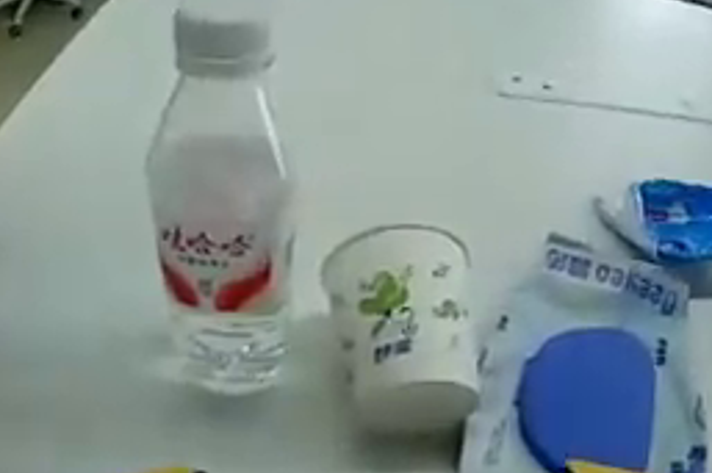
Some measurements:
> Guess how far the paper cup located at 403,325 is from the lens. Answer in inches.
about 9.3 in
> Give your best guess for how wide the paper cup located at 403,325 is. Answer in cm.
about 5.8 cm
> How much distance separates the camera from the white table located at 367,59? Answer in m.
about 0.571 m
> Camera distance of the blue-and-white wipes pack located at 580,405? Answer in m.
about 0.263 m
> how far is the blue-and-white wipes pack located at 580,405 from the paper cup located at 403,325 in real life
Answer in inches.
about 4.1 in
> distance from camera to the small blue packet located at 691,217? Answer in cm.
about 37.3 cm
